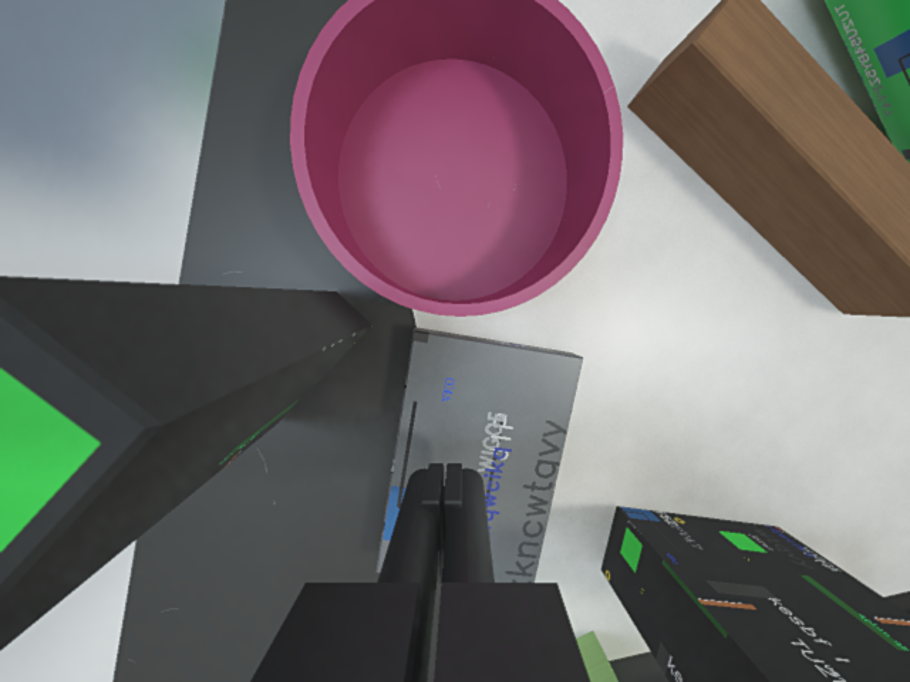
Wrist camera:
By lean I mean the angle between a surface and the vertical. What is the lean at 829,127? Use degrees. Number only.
90
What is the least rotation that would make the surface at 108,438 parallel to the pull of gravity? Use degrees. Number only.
90
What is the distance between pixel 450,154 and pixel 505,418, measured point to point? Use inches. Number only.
4.5
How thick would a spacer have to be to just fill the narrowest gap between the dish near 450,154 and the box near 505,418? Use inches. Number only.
0.4
